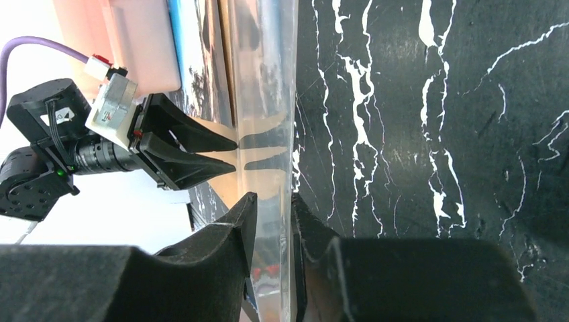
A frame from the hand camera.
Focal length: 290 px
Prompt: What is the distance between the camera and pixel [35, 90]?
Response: Pixel [35, 90] sits about 31.5 cm away.

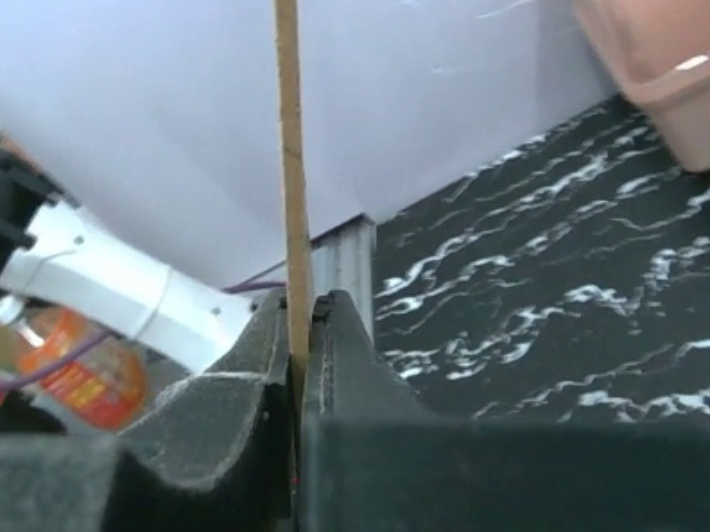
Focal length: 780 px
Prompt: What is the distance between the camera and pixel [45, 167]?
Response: Pixel [45, 167] sits about 89.4 cm away.

